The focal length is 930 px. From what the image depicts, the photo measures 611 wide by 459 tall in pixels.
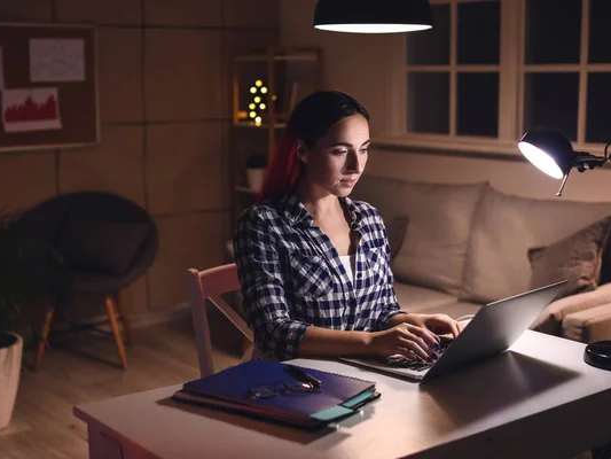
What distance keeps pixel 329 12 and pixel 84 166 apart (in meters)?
3.34

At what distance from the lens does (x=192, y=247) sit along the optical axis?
6.01m

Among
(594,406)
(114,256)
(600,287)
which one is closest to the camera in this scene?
(594,406)

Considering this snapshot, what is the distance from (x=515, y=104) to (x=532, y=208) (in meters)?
0.77

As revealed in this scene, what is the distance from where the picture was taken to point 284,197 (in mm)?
2431

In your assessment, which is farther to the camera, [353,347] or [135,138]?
[135,138]

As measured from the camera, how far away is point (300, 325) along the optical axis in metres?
2.18

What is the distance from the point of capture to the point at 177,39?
575 centimetres

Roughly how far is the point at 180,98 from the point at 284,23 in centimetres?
92

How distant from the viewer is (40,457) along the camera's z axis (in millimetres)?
3719

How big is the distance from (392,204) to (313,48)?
4.52 ft

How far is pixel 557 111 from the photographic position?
8.24 metres

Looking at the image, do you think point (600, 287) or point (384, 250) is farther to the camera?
point (600, 287)

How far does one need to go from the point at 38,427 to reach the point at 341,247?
2.18m

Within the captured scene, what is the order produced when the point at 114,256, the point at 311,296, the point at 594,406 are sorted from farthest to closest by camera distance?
1. the point at 114,256
2. the point at 311,296
3. the point at 594,406

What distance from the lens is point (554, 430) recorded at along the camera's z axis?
182 centimetres

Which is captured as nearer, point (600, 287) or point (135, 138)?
point (600, 287)

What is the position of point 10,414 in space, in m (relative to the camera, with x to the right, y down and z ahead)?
(-1.30, 0.82, 4.10)

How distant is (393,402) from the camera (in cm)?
182

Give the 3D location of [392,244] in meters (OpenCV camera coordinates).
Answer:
(0.45, 0.08, 4.79)

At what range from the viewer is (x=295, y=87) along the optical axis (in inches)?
230

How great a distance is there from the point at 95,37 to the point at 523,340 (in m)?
3.79

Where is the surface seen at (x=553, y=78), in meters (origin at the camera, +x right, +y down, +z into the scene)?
(2.25, -1.37, 8.48)
